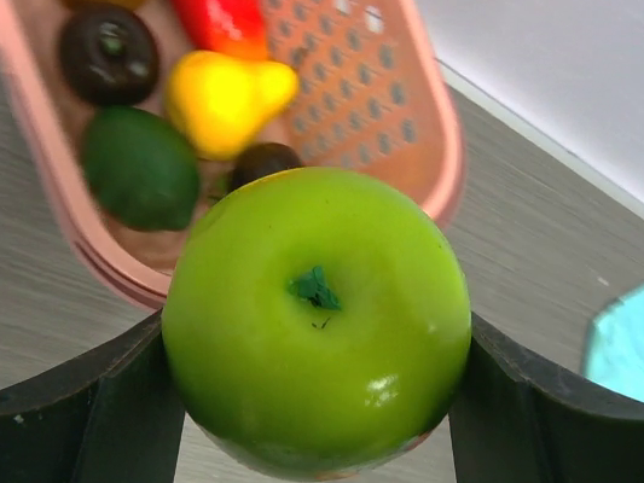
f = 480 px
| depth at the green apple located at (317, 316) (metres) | 0.096 |
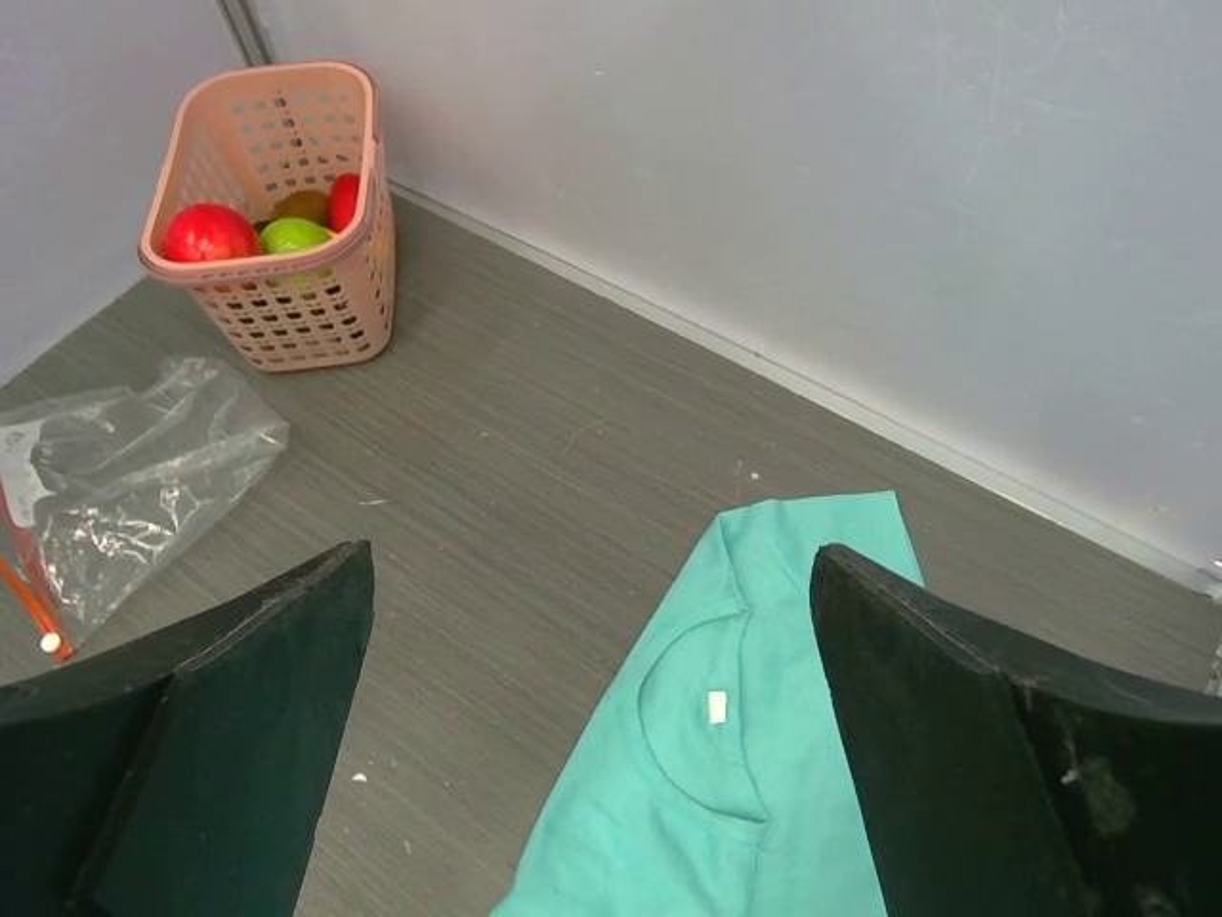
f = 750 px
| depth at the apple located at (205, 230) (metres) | 0.641 |
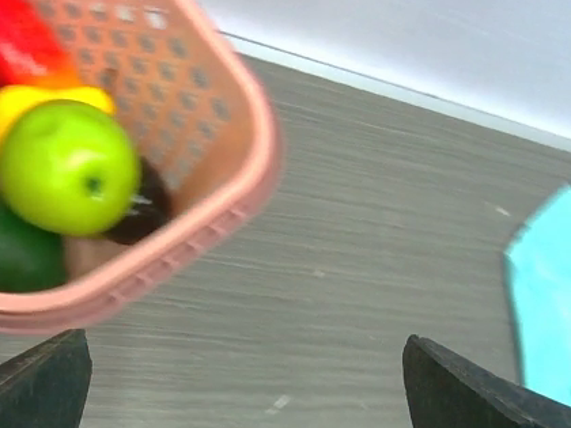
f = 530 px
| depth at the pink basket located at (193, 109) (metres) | 0.329 |
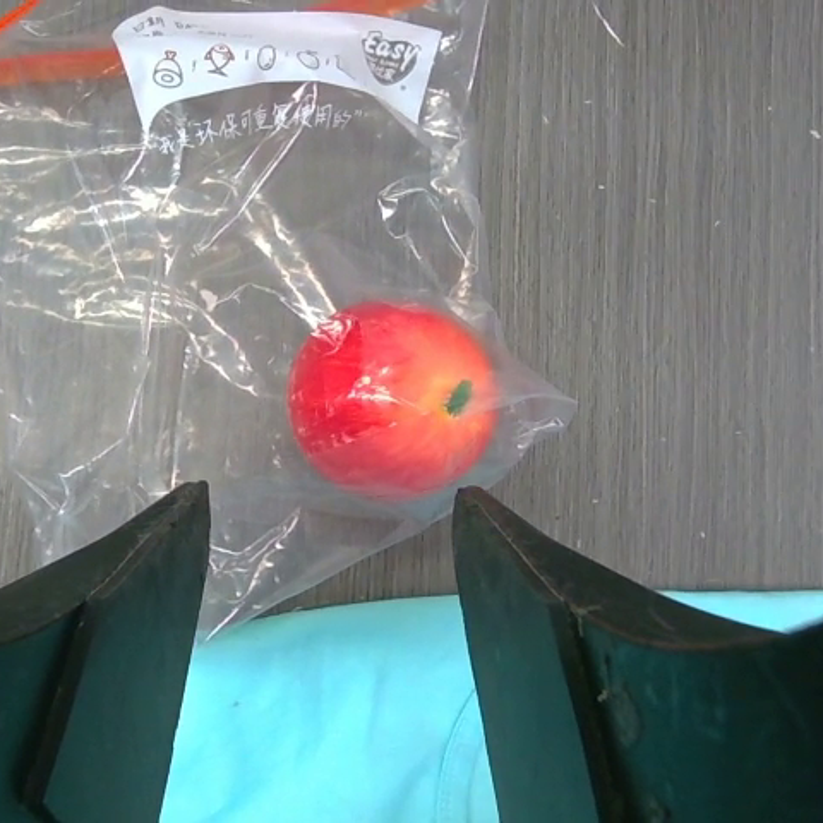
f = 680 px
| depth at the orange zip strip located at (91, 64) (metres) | 0.298 |
